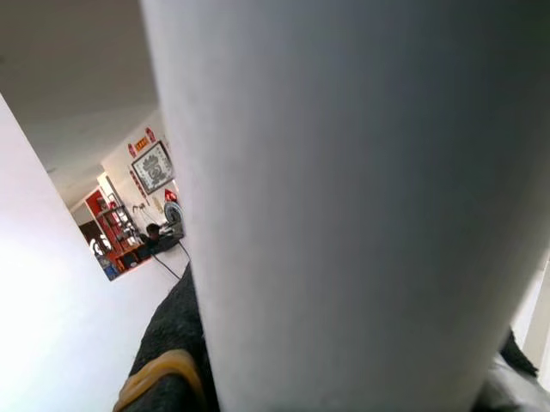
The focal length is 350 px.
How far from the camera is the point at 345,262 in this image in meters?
0.052

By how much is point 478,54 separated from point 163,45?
0.043 m

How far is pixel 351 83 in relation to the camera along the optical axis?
0.045m

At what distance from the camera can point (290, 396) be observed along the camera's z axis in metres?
0.065

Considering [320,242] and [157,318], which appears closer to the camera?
[320,242]

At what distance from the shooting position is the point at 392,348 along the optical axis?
5.7 centimetres

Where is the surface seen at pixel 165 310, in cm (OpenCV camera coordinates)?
(-2.3, 2.3, 7.3)

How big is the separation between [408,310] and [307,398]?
0.027m

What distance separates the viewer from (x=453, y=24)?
4.2cm

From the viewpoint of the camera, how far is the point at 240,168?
52mm

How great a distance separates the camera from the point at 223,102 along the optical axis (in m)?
0.050

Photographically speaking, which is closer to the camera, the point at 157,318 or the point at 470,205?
the point at 470,205

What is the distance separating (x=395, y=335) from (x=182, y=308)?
0.042m

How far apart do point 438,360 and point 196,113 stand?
5.8cm

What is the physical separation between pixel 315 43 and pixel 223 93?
0.014 m

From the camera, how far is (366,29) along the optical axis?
1.71 inches

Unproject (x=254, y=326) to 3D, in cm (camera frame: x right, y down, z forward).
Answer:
(-0.3, 2.2, 6.0)

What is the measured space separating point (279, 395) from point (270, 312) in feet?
0.064

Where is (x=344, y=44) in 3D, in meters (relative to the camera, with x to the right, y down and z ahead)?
(0.009, -0.020, 0.044)

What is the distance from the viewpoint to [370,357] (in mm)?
58
